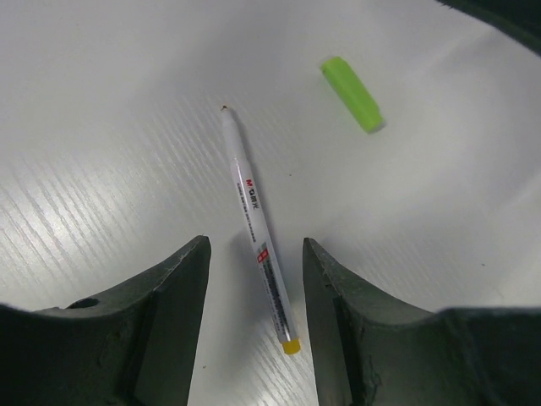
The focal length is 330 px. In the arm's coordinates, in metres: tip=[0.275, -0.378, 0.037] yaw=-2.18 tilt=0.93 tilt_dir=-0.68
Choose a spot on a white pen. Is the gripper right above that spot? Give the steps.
White pen: at (241, 171)
Where the gripper would land: (269, 244)
Gap right in the image ~ -0.014 m
Gap up in the image ~ 0.038 m
Image right, in the arm's axes = (cos(yaw), sin(yaw)) = (cos(-2.18), sin(-2.18)) = (-0.572, -0.820)
Image up, in the arm's axes = (-sin(yaw), cos(yaw)) = (0.820, -0.572)
Move = gap right * image right + gap up * image up = -0.014 * (-0.572, -0.820) + 0.038 * (0.820, -0.572) = (0.039, -0.010) m
Target = tip + move = (0.275, -0.378) + (0.039, -0.010) = (0.314, -0.388) m
Distance to move = sqrt(0.039**2 + (-0.010)**2) = 0.040 m
Lined up (within 0.02 m)? 0.040 >= 0.02, so no
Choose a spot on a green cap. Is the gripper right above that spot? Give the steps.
Green cap: at (339, 74)
Where the gripper would land: (269, 244)
Gap right in the image ~ 0.036 m
Gap up in the image ~ 0.088 m
Image right, in the arm's axes = (cos(yaw), sin(yaw)) = (cos(-2.18), sin(-2.18)) = (-0.572, -0.820)
Image up, in the arm's axes = (-sin(yaw), cos(yaw)) = (0.820, -0.572)
Move = gap right * image right + gap up * image up = 0.036 * (-0.572, -0.820) + 0.088 * (0.820, -0.572) = (0.052, -0.080) m
Target = tip + move = (0.275, -0.378) + (0.052, -0.080) = (0.327, -0.458) m
Distance to move = sqrt(0.052**2 + (-0.080)**2) = 0.095 m
Lined up (within 0.02 m)? 0.095 >= 0.02, so no
